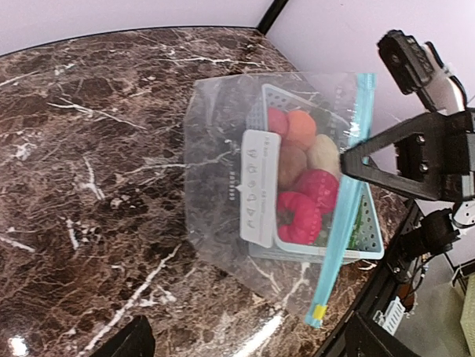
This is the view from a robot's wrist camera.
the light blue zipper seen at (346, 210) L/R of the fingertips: Right.
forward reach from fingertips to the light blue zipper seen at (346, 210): 0.109 m.
